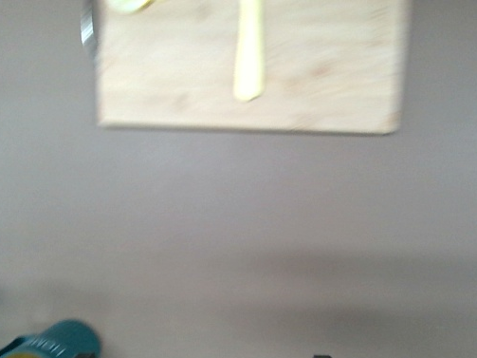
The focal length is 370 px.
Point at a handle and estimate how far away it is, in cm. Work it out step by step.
Position in the image: (250, 40)
Edges: (237, 49), (263, 51)
Apparent size = √((263 − 237)² + (51 − 49)²) = 26 px
Physical size ≈ 2.8 cm
Distance = focal length × physical size ÷ apparent size = 370 × 2.8 ÷ 26 = 39.8 cm
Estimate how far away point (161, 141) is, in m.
0.438
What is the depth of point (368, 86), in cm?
39.6
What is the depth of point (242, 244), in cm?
44.5
